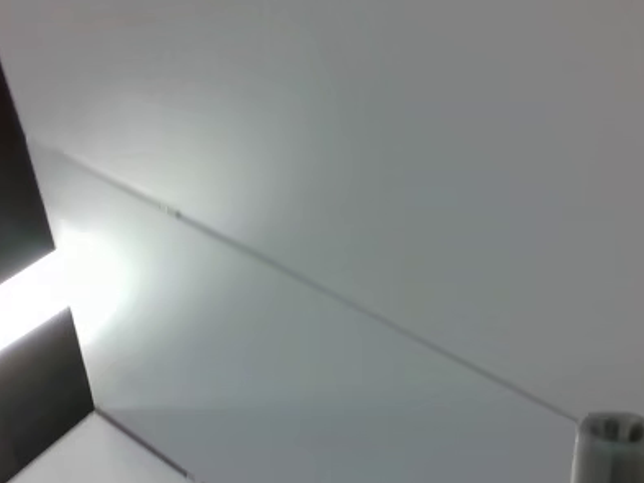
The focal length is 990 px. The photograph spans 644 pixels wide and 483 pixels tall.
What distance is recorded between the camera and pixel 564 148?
0.571 metres

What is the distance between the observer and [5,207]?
3502 millimetres

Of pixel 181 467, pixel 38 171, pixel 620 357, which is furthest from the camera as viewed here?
pixel 181 467

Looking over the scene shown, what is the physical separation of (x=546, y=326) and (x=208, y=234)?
34.0cm

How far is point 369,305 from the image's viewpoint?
769 millimetres

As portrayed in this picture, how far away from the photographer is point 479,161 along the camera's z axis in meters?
0.619

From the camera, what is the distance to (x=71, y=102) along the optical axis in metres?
0.921

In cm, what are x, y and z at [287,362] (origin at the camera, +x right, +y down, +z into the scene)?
(-3.1, 11.0, 89.4)

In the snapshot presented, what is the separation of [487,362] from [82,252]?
1.717ft

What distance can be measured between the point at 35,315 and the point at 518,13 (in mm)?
3243

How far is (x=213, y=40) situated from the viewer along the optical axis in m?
0.736

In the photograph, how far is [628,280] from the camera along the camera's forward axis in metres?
0.587

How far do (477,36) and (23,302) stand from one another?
314.7cm

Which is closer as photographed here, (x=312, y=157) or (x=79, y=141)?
(x=312, y=157)

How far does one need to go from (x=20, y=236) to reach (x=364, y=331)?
3.041m

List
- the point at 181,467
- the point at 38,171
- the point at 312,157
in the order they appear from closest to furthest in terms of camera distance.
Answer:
the point at 312,157, the point at 38,171, the point at 181,467

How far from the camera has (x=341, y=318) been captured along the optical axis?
80.3 cm

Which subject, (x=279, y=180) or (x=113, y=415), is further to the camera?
(x=113, y=415)

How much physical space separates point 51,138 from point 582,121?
0.594m

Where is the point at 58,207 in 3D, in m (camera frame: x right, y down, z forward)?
(-0.279, -0.036, 1.051)

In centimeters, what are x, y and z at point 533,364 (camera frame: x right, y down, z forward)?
(14.4, 8.4, 67.7)

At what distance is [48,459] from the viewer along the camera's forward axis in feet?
4.024

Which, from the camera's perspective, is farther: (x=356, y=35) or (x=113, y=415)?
(x=113, y=415)
